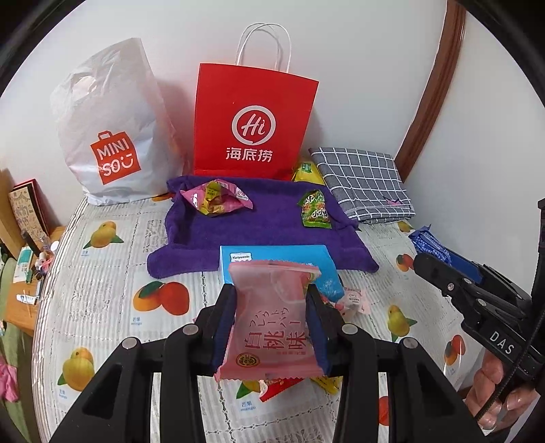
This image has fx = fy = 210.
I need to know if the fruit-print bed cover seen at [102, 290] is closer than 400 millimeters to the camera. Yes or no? yes
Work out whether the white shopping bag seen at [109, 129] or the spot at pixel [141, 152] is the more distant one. the spot at pixel [141, 152]
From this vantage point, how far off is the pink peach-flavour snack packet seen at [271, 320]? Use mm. 107 millimeters
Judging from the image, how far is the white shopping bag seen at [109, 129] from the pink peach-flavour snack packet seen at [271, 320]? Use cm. 37.0 centimeters
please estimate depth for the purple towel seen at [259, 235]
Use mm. 371 millimeters
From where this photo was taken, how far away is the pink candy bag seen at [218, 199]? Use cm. 34.4 centimeters
